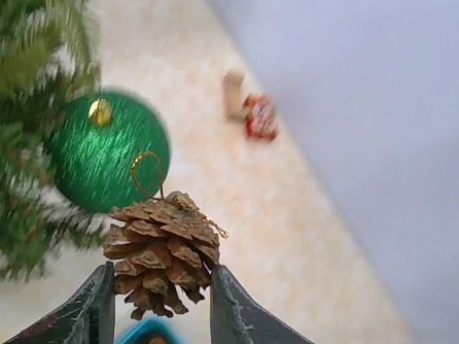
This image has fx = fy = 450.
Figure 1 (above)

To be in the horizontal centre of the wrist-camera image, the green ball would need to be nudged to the right.
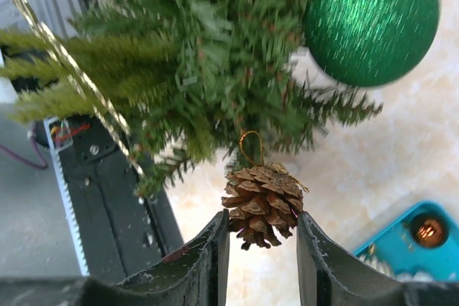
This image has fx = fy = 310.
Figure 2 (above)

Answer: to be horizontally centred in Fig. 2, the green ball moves left.
